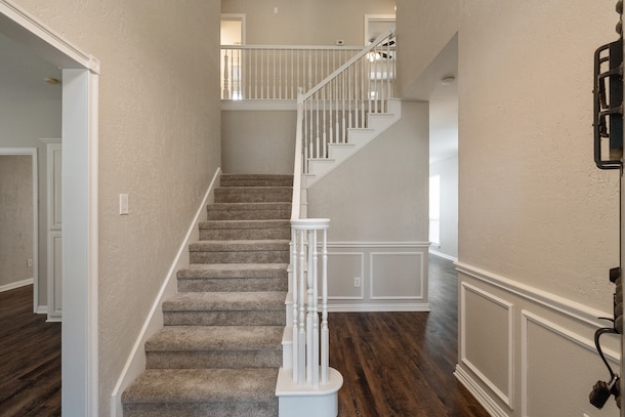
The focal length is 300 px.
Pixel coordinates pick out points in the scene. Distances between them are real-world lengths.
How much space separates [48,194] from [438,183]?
335 inches

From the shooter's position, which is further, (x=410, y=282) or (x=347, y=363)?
(x=410, y=282)

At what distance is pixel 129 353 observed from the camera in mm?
1863

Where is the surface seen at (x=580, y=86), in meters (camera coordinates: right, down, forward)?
(1.13, -0.51, 1.24)

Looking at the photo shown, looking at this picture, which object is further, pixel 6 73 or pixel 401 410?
pixel 6 73

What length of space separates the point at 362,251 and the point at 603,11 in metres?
3.00

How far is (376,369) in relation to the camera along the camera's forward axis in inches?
93.2

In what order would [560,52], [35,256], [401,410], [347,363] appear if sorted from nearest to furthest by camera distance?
[560,52], [401,410], [347,363], [35,256]

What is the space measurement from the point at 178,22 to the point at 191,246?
2021 mm

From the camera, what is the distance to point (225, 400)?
1768 millimetres

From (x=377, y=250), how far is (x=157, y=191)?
264 cm

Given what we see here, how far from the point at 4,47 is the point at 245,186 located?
2370mm

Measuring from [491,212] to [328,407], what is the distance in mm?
1547

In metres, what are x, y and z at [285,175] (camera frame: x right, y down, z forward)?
(-0.38, -0.46, 4.15)

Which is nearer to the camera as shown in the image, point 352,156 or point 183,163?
point 183,163

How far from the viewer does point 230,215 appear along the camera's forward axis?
3.35 metres

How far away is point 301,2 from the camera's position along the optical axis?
567cm

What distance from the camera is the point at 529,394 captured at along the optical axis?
1524 mm

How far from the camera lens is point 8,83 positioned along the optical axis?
2.96 metres

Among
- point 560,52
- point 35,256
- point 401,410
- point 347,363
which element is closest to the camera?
point 560,52

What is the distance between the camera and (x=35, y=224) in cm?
366

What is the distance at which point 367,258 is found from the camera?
150 inches

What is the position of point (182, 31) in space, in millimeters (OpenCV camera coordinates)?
(-1184, -1619, 2715)
